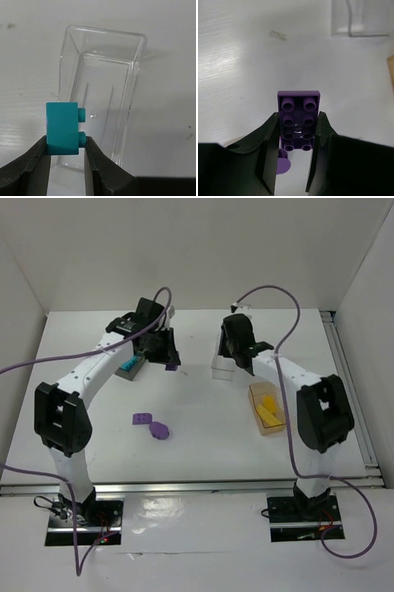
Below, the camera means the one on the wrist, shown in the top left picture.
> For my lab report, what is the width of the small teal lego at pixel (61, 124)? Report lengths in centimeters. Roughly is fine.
It's about 2 centimeters across.
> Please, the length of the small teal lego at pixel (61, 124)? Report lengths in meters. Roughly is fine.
My estimate is 0.03 meters.
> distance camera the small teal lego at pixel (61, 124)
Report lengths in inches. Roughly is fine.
Its depth is about 5 inches.
